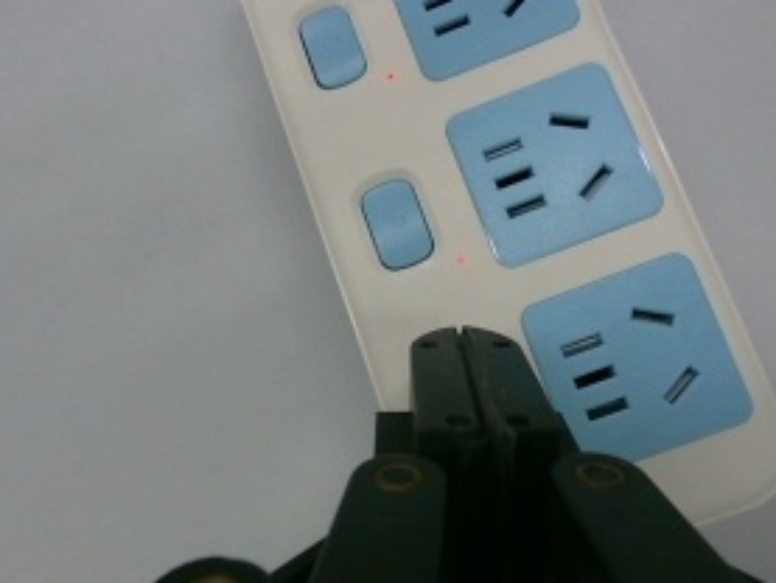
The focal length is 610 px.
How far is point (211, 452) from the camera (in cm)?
15.3
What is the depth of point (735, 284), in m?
0.14
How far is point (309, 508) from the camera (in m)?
0.15
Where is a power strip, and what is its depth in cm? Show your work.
Pixel: (505, 214)
Edges: (349, 305), (682, 190)
Size in pixels = sqrt((682 - 349)^2 + (305 - 190)^2) = 352 px
Real size ≈ 6.9 cm
Distance = focal length * real size / size in pixels = 610 * 6.9 / 352 = 12.0 cm
